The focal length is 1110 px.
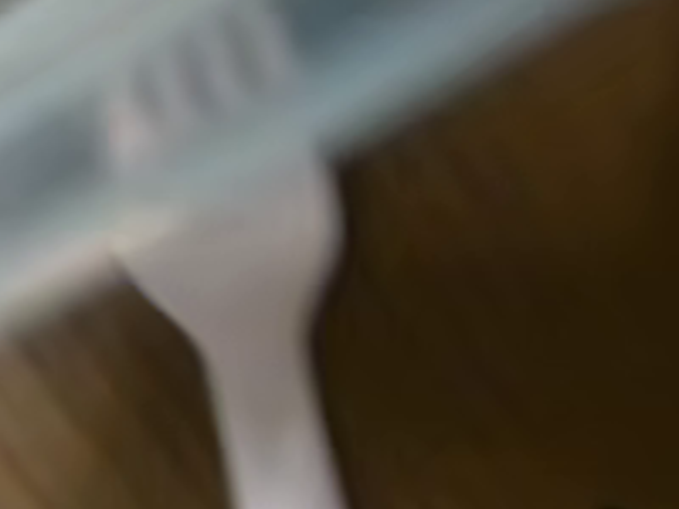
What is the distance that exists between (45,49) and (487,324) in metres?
0.07

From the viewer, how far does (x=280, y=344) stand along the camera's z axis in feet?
0.49

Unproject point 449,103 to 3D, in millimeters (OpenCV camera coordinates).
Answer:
(13, -19, 144)

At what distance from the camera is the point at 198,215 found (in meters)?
0.14

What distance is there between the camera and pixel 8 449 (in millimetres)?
146

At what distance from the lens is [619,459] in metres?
0.17

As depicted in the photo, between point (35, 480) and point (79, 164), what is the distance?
1.77 inches

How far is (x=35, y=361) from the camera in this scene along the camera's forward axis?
0.469 feet

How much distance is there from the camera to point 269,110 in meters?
0.14

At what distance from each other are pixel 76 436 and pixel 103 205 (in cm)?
3.3

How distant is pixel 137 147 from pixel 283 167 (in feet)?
0.06

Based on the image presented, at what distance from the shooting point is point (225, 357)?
0.15m

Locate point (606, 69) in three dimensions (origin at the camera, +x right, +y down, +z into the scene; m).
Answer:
(0.032, -0.023, 0.147)

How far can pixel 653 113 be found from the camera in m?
0.15

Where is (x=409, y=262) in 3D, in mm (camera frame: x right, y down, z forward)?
(8, 1, 149)

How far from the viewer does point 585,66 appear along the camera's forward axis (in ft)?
0.48

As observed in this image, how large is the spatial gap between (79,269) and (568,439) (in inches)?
2.80
